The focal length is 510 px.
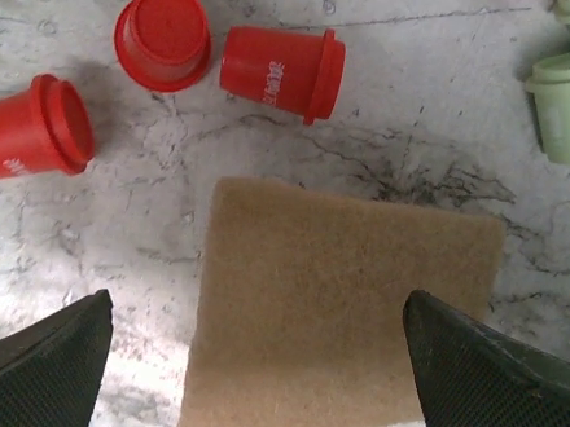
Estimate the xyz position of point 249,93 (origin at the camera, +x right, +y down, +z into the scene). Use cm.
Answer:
(-1.4, -4.5, 19.6)

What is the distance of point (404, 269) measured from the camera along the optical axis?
205mm

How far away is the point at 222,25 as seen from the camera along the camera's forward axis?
210 mm

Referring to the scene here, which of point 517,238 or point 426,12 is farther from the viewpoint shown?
point 517,238

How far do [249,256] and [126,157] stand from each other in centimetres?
7.5

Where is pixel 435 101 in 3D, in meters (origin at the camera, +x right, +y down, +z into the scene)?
(0.068, -0.050, 0.234)

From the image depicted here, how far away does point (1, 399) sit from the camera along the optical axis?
0.082 metres

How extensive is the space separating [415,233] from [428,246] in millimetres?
10

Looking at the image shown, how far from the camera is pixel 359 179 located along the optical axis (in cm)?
23.0

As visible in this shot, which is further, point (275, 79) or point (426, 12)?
point (426, 12)

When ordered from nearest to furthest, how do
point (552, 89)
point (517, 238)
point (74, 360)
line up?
point (74, 360)
point (552, 89)
point (517, 238)

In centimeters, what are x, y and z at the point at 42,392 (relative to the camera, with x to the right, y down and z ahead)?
(-4.9, 3.6, 9.7)

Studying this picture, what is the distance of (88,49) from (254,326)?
0.126m

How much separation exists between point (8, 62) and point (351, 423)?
19.7cm

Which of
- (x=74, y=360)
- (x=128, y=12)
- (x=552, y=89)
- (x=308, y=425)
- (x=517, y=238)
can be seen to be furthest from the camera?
(x=517, y=238)

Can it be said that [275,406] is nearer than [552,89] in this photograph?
Yes

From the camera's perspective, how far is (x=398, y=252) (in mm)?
201

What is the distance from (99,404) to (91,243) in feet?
0.236

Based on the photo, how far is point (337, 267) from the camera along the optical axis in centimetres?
18.7

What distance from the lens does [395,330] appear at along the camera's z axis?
0.677 ft

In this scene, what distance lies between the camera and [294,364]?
0.602ft

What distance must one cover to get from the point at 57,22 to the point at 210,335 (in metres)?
0.134

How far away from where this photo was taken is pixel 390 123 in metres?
0.231
